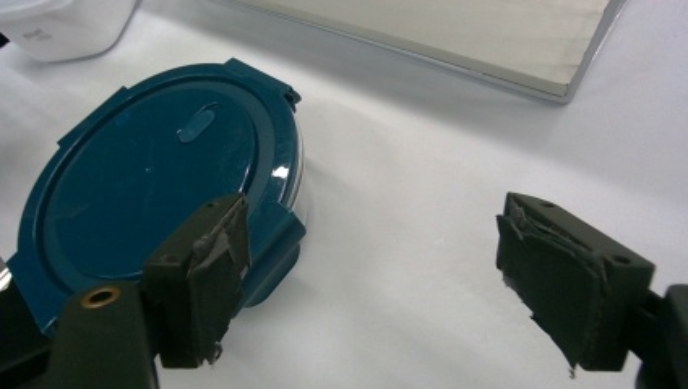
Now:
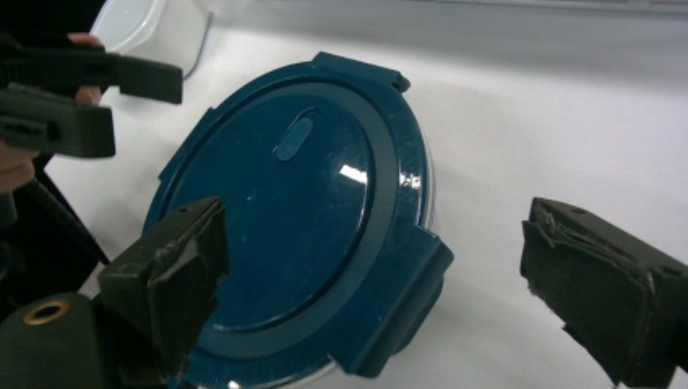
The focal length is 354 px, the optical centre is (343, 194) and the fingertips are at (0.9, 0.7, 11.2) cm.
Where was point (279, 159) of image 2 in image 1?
[181, 140]
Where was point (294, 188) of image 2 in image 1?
[189, 166]
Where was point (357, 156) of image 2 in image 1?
[245, 146]
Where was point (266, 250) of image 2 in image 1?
[156, 213]
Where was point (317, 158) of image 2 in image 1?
[213, 143]
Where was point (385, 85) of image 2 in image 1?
[278, 94]
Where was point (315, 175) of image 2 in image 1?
[208, 157]
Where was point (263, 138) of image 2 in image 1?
[169, 121]
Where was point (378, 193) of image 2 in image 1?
[256, 177]
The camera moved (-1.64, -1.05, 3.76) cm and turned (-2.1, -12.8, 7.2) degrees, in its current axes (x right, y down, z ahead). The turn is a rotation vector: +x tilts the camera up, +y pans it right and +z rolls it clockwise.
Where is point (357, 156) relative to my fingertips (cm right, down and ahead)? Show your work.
Match in image 1: (245, 146)
Lens distortion: small
With the camera's turn undone = (245, 146) rotated by (2.1, 12.8, -7.2) degrees = (320, 142)
Disparity in x = 320 - 357 = -37 px
Pixels from centre = 320 - 343 = -23 px
Depth = (focal length * move right - pixels from centre * move ahead) / disparity = (354 * (-1.64) - (-23) * 3.76) / (-37) = (-580.56 - (-86.48)) / (-37) = -494.08 / (-37) = 13.4 cm
Right of the camera = (x - centre x) * depth / focal length = (357 - 343) * 13.4 / 354 = 0.5 cm
Down from the camera = (y - centre y) * depth / focal length = (156 - 194) * 13.4 / 354 = -1.4 cm
From the fingertips = (right, down, depth) - fingertips = (0.5, -1.4, 13.4) - (0.9, 0.7, 11.2) = (-0.4, -2.1, 2.2) cm
Is that point where the fingertips would close? no
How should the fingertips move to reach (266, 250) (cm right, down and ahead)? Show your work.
Match in image 1: (156, 213)
Lens distortion: small
With the camera's turn undone = (156, 213) rotated by (2.1, 12.8, -7.2) degrees = (251, 216)
Disparity in y = 216 - 250 = -34 px
Pixels from centre = 216 - 194 = 22 px
Depth = (focal length * move down - pixels from centre * move ahead) / disparity = (354 * (-1.05) - 22 * 3.76) / (-34) = (-371.7 - 82.72) / (-34) = -454.42 / (-34) = 13.4 cm
Right of the camera = (x - centre x) * depth / focal length = (266 - 343) * 13.4 / 354 = -2.9 cm
Down from the camera = (y - centre y) * depth / focal length = (250 - 194) * 13.4 / 354 = 2.1 cm
From the fingertips = (right, down, depth) - fingertips = (-2.9, 2.1, 13.4) - (0.9, 0.7, 11.2) = (-3.8, 1.4, 2.2) cm
Is that point where the fingertips would close? no
